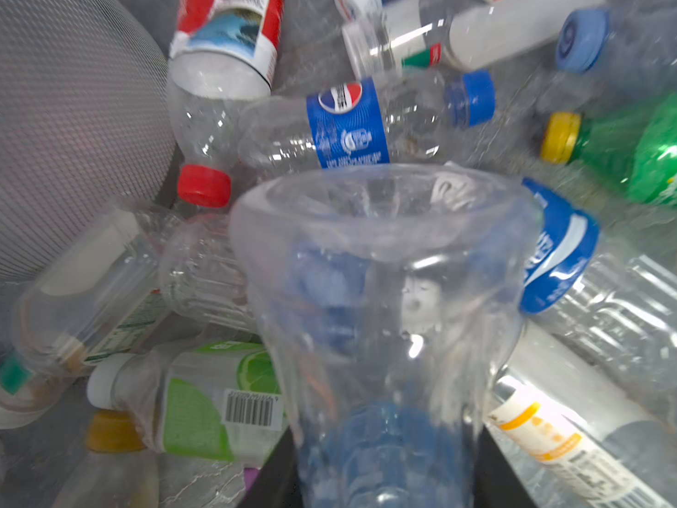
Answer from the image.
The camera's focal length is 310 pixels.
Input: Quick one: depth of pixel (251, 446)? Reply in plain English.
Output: 17.5 centimetres or so.
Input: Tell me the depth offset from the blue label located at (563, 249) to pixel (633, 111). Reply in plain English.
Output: by 2.1 centimetres
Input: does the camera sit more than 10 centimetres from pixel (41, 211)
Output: yes
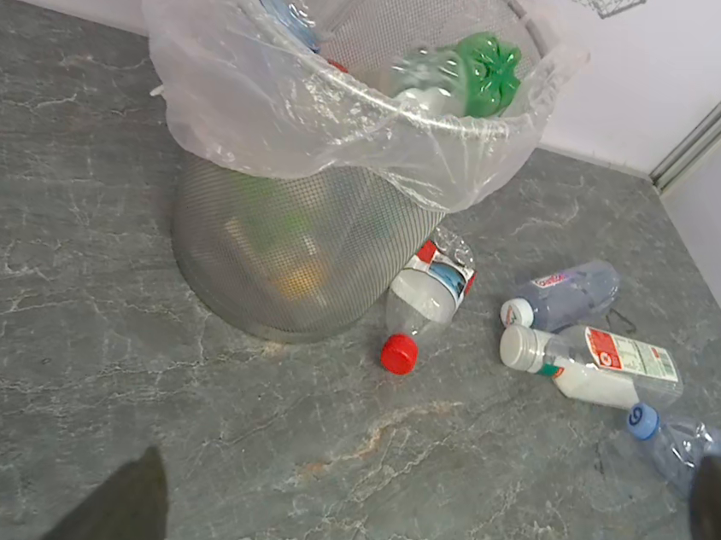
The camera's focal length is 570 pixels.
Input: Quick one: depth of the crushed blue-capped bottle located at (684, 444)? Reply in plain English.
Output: 59.4 centimetres or so.
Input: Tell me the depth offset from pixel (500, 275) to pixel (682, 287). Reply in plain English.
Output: by 14.4 centimetres
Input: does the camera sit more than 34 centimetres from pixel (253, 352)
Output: yes
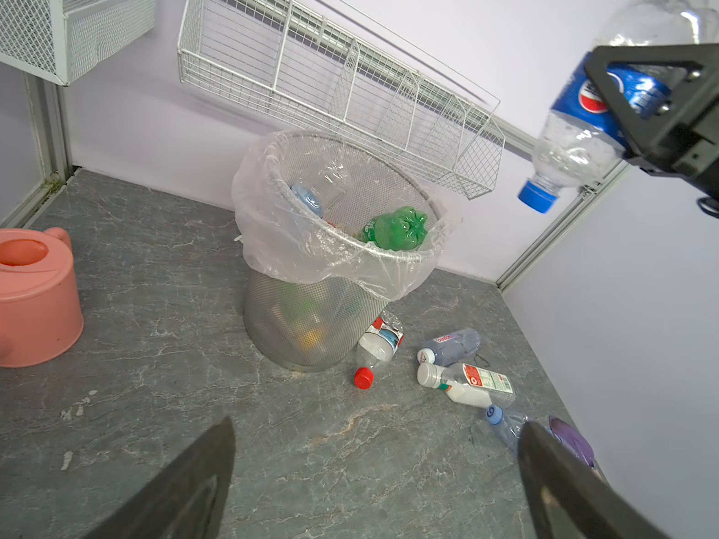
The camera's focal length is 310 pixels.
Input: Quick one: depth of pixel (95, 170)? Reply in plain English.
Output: 63.4 centimetres or so.
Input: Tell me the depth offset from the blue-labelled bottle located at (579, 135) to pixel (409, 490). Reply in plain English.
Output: by 22.2 centimetres
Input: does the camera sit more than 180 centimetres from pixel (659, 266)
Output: no
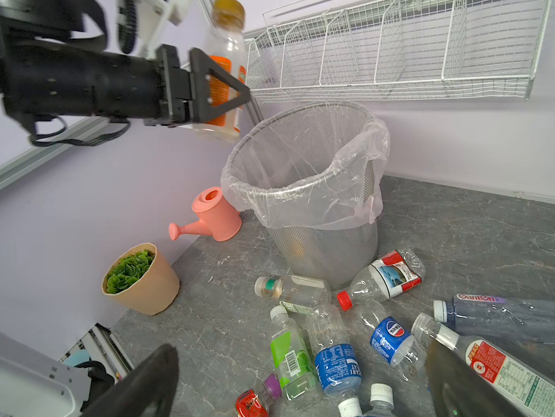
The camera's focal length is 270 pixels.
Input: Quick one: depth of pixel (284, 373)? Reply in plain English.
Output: 43.2 centimetres or so.
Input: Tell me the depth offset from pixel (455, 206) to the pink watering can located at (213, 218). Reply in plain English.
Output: by 17.0 centimetres
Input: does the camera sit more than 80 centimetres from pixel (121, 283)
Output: no
